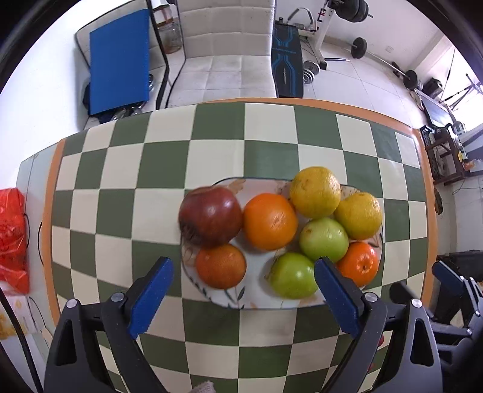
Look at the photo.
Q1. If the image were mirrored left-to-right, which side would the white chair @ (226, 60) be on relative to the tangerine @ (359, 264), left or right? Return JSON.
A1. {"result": "right"}

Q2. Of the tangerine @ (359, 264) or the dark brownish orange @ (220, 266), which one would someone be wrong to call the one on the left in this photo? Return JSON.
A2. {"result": "the tangerine"}

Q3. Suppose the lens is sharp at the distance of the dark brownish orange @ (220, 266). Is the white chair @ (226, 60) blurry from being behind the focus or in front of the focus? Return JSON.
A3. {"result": "behind the focus"}

